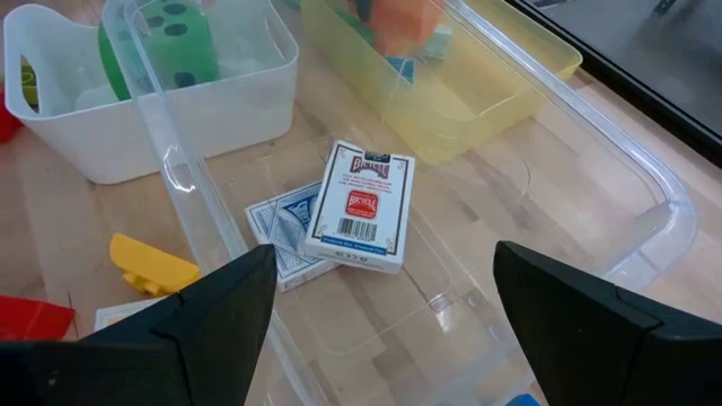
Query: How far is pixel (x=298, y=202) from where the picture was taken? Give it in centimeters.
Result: 27.8 centimeters
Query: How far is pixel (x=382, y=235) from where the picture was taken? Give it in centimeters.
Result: 25.1 centimeters
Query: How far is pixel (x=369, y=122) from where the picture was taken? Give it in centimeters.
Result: 36.6 centimeters
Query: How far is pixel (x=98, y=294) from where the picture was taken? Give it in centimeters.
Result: 24.8 centimeters
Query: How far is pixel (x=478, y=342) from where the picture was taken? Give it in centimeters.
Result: 25.8 centimeters
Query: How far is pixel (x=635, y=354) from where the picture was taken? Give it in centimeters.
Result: 6.0 centimeters
